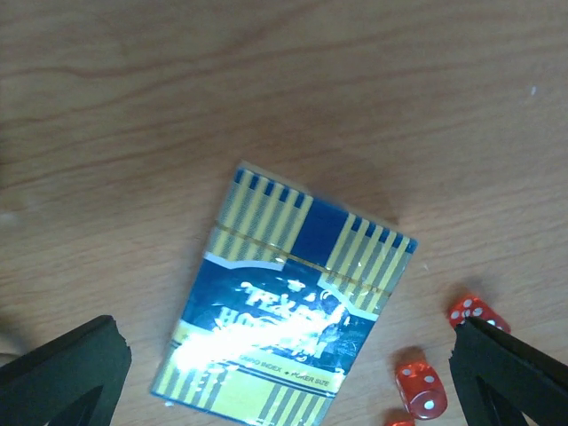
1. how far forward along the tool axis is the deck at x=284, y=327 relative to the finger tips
approximately 19mm
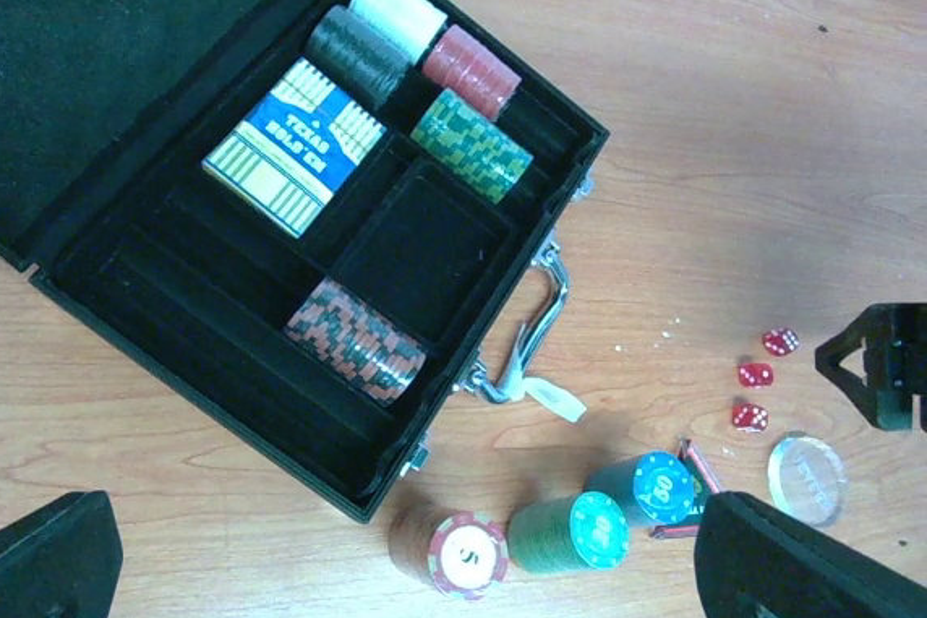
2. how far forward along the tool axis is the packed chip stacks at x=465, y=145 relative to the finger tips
approximately 307mm
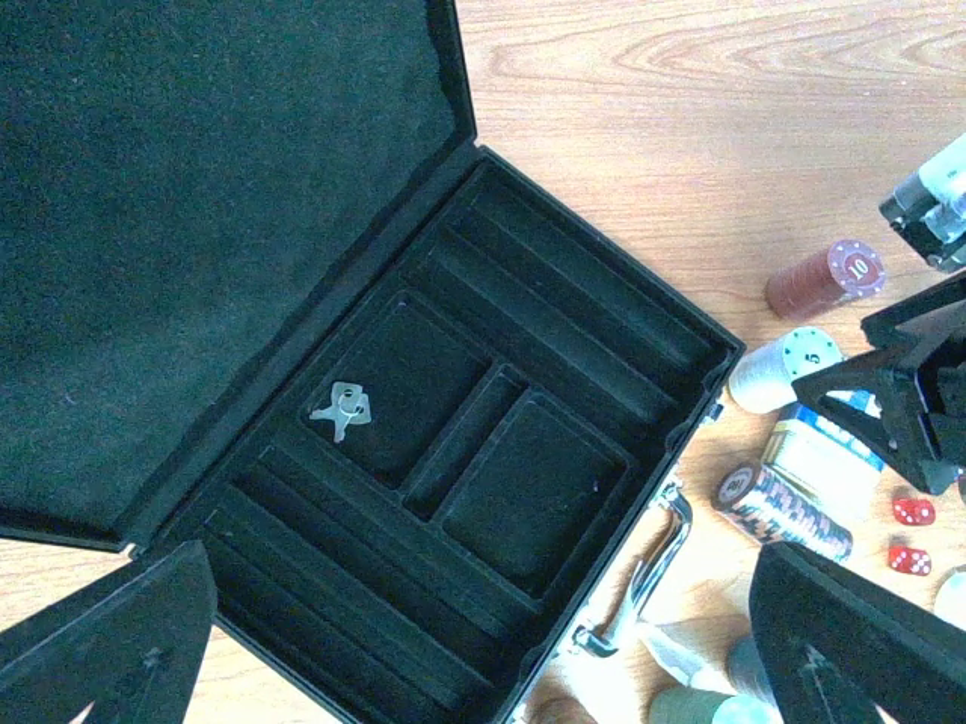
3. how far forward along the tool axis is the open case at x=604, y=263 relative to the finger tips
approximately 286mm
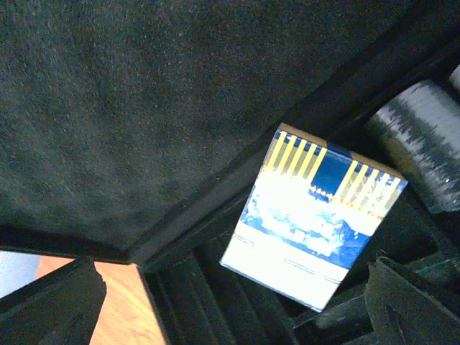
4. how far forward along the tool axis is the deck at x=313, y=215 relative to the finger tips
approximately 48mm
